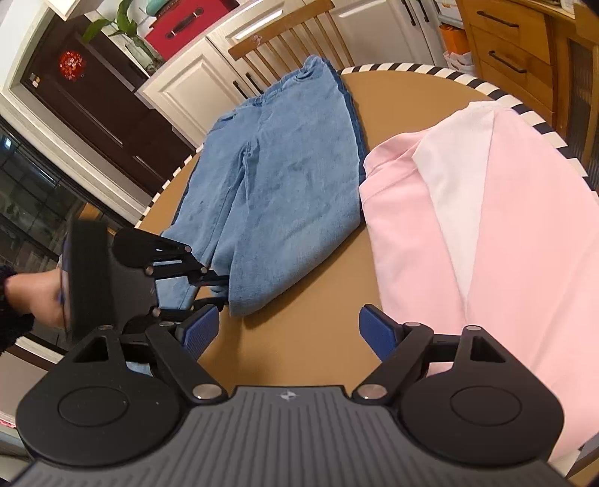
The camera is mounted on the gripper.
Q: Quick one: depth of the wooden chair at 283,44 (centimetres)?
A: 91.5
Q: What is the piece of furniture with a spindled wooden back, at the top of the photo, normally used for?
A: It is normally used for sitting on.
Q: Estimate how far from the lens the spot at pixel 267,277 is. [centimetres]
A: 29.4
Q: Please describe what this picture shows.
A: The picture shows a gripper's view of a table with a striped edge on which blue denim and pink fabric items are laid, with a second hand-held gripper at the left and chairs and cabinets in the background.
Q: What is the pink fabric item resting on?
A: The pink fabric item is resting on a brown table with a black-and-white striped edge.
